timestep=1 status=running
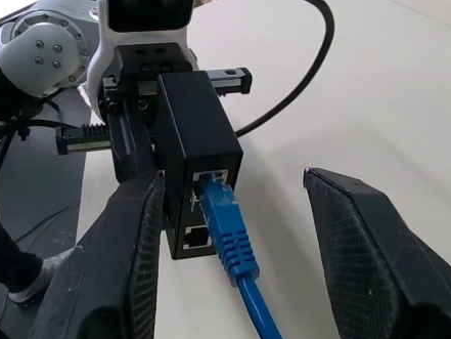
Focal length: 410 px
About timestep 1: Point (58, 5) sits 24.9 cm from the camera.
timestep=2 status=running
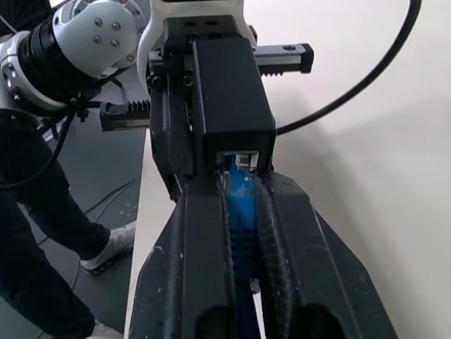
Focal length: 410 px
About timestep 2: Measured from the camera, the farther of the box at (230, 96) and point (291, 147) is point (291, 147).
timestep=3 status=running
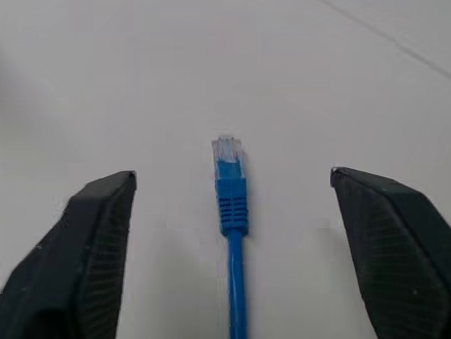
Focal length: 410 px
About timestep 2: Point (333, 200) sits 26.4 cm from the camera.
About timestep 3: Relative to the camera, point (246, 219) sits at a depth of 14.7 cm.
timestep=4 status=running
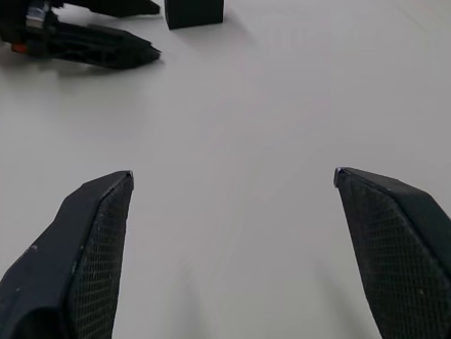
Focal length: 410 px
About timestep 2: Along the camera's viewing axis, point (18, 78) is 28.1 cm out.
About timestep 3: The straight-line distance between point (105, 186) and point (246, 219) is 7.1 cm.
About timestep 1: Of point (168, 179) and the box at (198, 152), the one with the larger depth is point (168, 179).
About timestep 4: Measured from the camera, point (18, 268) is 6.2 cm away.
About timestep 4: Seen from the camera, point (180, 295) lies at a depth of 18.0 cm.
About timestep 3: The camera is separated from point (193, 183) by 16.0 cm.
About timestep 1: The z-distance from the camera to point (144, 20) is 18.0 cm.
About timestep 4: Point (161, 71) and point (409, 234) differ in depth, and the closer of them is point (409, 234).
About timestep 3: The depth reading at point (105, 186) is 8.5 cm.
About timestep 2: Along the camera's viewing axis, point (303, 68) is 19.3 cm out.
